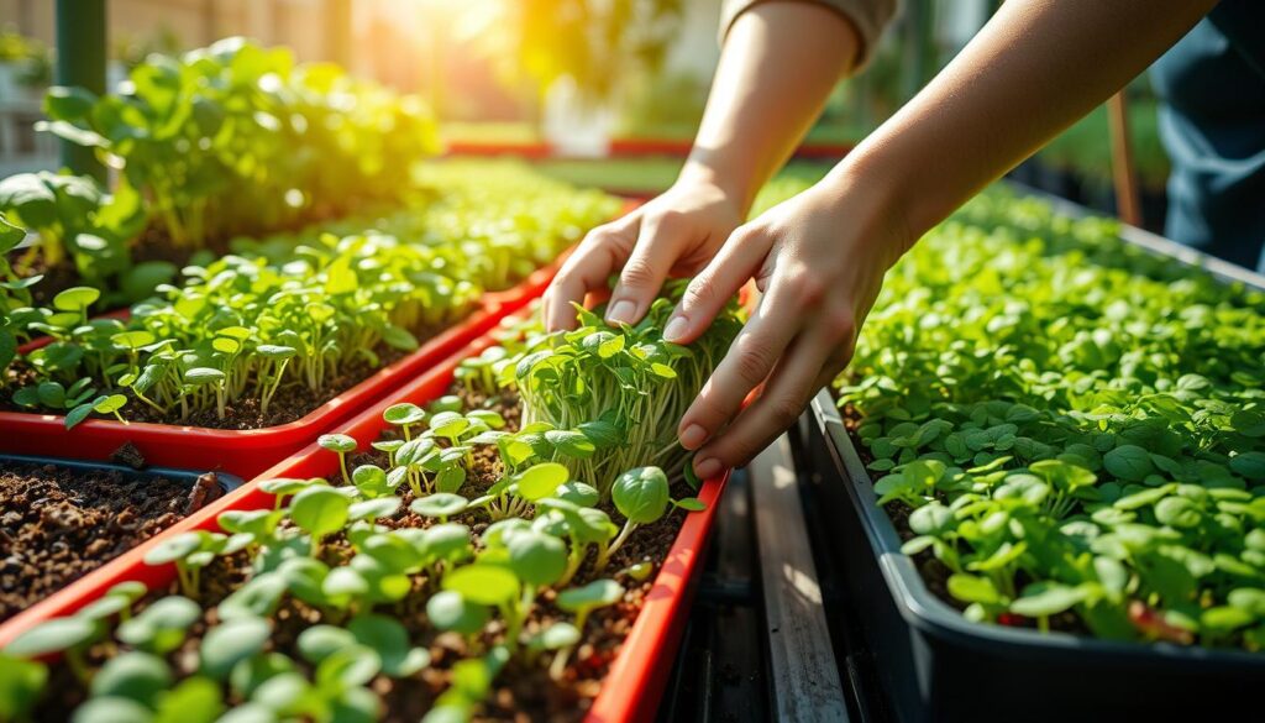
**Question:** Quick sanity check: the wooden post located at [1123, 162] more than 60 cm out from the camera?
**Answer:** yes

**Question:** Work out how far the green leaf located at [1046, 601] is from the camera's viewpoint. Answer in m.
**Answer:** about 0.378 m

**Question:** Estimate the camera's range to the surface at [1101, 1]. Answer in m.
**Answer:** about 0.483 m

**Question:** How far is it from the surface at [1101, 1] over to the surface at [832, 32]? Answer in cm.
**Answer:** about 30.0 cm

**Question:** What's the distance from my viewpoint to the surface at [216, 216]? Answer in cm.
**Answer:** about 103.3 cm

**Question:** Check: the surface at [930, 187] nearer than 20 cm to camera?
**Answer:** no

